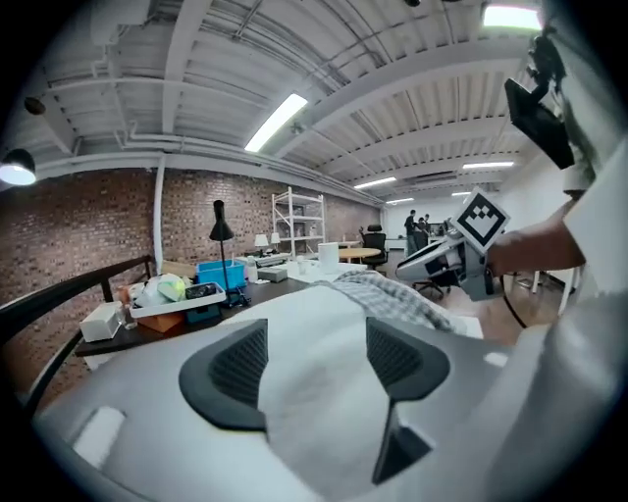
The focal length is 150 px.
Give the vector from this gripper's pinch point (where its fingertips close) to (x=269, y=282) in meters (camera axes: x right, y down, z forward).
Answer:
(-0.341, 0.184, 0.860)

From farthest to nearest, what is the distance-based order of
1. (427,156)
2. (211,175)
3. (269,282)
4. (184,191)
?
(427,156) → (211,175) → (184,191) → (269,282)

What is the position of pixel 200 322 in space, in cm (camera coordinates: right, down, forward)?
(-46.9, 29.6, 46.4)

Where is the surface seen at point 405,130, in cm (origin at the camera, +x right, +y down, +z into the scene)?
(165.4, -222.5, 212.1)

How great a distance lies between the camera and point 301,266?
1.120 metres

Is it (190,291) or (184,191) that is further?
(184,191)

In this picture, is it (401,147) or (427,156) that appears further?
(427,156)

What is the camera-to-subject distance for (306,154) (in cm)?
303.0

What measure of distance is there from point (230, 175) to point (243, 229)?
3.546 feet

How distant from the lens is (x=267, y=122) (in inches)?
51.36

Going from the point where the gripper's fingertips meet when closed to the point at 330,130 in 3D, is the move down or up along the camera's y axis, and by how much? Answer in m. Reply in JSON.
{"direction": "up", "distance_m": 2.171}

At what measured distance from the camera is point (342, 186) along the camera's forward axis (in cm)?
432.9

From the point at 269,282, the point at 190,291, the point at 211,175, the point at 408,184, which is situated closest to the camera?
the point at 190,291

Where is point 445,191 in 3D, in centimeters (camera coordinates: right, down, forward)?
(465.5, -206.5, 421.9)

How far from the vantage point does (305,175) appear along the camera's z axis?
137.28 inches

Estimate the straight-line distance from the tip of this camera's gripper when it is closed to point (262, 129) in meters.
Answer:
2.077

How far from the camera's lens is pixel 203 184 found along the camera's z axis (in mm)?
2078

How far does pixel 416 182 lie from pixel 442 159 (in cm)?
128.1

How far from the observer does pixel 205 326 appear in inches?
17.94

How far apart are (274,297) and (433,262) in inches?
28.04

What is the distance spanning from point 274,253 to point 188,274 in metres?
1.888

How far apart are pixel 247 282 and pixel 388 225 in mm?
5927

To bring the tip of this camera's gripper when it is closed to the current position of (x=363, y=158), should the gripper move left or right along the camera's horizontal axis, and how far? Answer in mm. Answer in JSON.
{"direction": "right", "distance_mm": 989}

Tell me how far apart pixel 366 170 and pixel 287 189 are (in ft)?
7.897

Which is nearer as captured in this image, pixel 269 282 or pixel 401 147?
pixel 269 282

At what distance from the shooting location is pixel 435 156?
2.850 metres

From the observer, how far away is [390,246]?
570.7 centimetres
